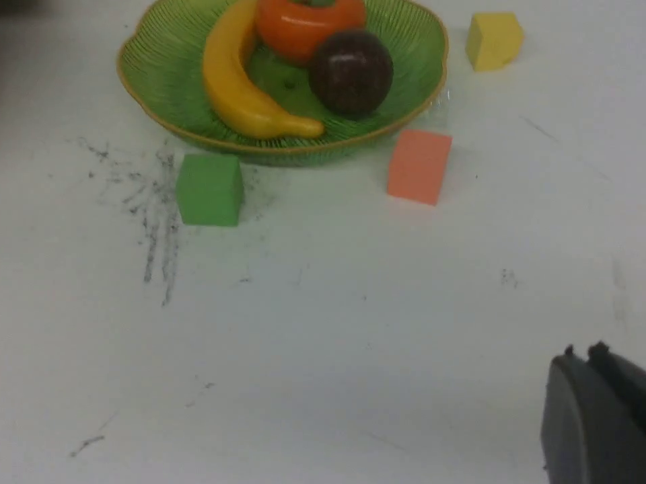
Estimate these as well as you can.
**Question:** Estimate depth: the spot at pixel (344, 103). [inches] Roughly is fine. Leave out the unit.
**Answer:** 17

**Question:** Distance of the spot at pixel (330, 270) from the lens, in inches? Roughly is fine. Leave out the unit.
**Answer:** 15

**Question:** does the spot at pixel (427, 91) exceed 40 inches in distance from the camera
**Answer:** no

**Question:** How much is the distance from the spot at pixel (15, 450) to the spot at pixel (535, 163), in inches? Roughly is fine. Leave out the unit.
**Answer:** 14

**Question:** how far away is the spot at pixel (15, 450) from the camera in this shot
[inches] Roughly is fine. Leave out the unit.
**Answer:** 12

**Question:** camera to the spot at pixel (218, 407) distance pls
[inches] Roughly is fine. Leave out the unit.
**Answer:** 13

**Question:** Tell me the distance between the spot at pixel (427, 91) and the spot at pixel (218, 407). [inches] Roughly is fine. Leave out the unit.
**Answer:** 11

